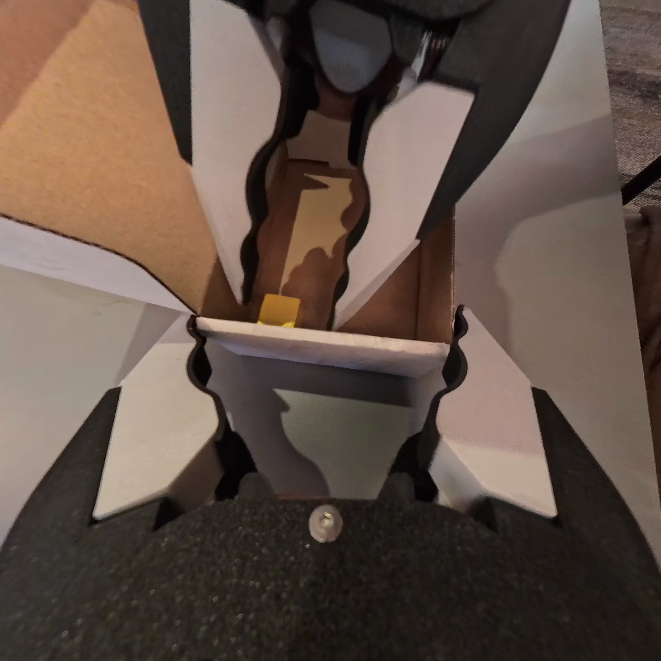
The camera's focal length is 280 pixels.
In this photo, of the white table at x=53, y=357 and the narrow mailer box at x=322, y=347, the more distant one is the white table.
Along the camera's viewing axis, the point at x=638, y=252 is 22.9 centimeters out.
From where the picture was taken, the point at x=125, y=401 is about 7.8 centimeters away.
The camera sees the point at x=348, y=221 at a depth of 19.2 centimeters.
